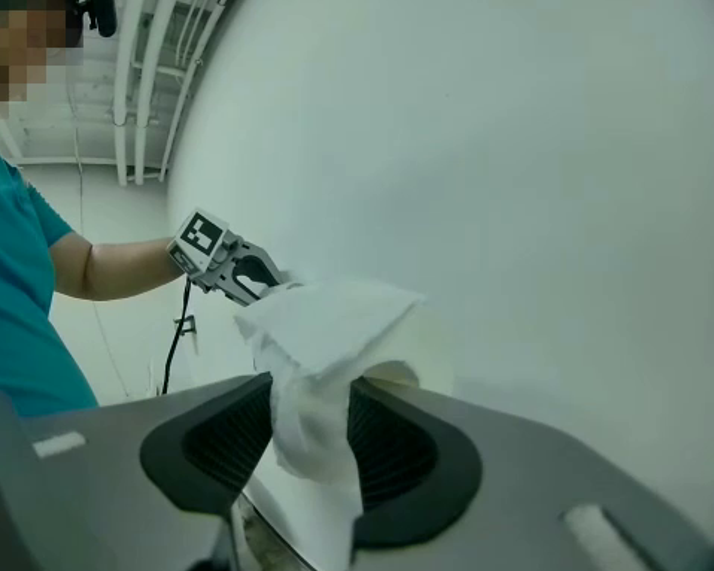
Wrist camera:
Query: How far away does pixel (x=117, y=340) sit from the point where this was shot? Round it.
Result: 50 in
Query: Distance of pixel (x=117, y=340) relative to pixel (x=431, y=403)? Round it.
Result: 96 in
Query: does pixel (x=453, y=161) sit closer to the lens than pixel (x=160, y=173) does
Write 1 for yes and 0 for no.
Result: 1
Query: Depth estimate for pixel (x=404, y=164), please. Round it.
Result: 9 in
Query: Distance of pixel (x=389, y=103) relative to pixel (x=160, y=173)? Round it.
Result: 96 in
